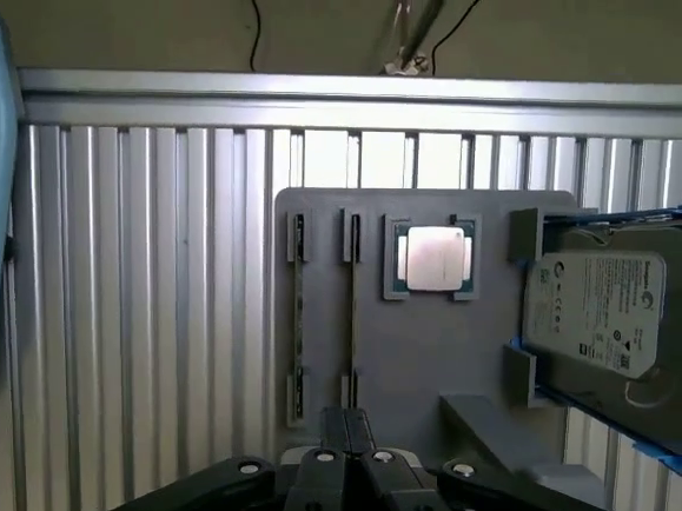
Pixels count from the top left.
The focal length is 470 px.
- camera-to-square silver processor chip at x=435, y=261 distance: 30.7 centimeters
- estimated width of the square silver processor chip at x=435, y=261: 3.9 centimeters
